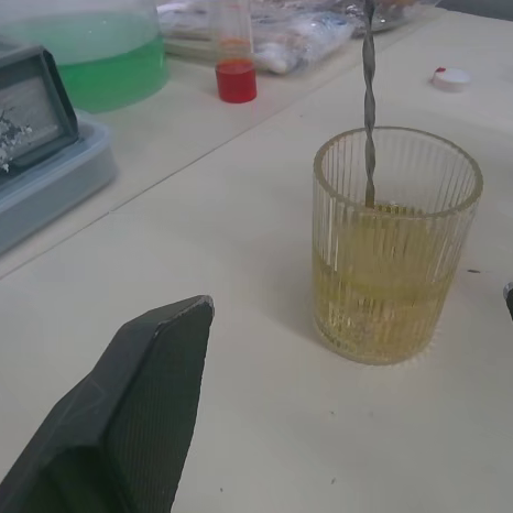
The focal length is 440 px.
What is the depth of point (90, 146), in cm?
28.9
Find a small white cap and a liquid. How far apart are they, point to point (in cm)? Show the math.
Small white cap: pixel (450, 79), depth ≈ 44.0 cm
Liquid: pixel (380, 296), depth ≈ 18.2 cm
Offset across the image ≈ 22.8 cm
Depth offset = 44.0 − 18.2 = 25.8 cm
Distance = √(offset across the image² + depth offset²) = √(22.8² + 25.8²) = 34.4 cm
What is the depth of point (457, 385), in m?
0.202
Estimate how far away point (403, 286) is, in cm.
18.0
